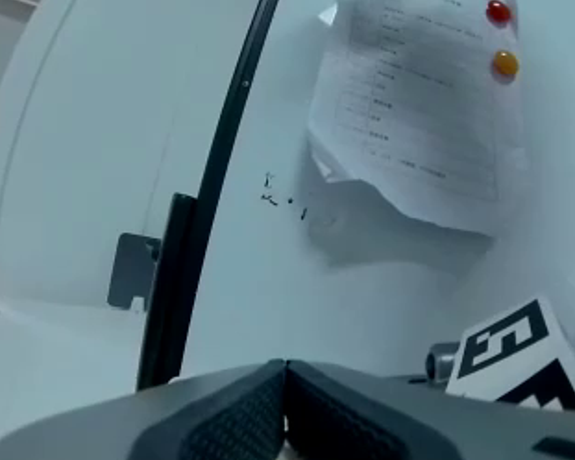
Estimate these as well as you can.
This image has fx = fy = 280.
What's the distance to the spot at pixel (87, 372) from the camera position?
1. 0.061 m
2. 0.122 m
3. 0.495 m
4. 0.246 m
3
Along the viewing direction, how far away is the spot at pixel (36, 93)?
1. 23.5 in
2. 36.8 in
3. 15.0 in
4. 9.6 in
1
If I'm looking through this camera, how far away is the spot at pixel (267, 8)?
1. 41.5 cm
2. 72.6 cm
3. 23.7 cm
3
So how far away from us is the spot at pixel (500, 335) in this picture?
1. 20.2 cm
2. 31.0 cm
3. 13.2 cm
3
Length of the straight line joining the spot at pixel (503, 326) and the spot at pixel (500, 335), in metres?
0.009 m
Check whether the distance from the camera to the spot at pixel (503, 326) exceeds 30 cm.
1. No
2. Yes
1
